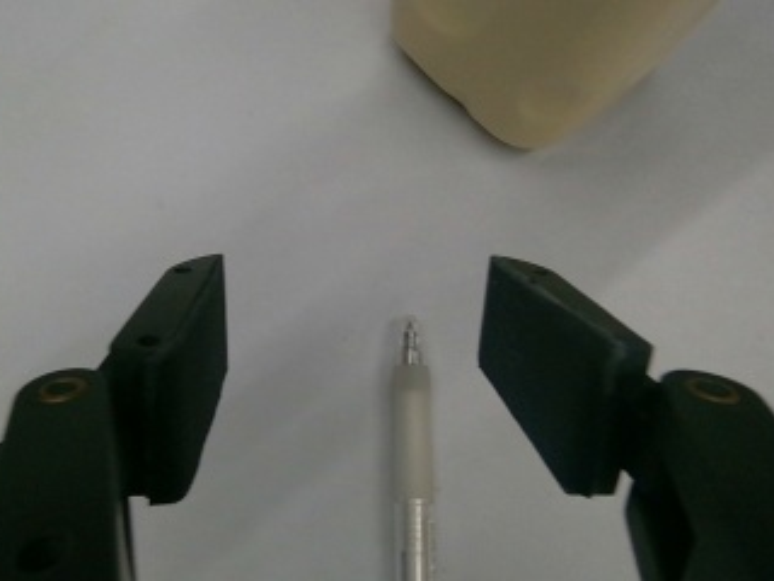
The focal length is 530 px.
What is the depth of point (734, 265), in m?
0.18
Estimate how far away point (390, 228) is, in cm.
18.3
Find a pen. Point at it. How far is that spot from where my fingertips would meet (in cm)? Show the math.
Where the fingertips would meet: at (368, 300), depth: about 11.2 cm
Pen: at (412, 446), depth: about 16.0 cm
Forward = object depth - fingertip depth = 16.0 - 11.2 = 4.8 cm
Right of the fingertips: about 1.8 cm
Down from the fingertips: about 4.5 cm
Total distance = sqrt(forward^2 + right^2 + down^2) = sqrt(4.8^2 + 1.8^2 + 4.5^2) = 6.8 cm
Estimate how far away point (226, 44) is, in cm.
20.3
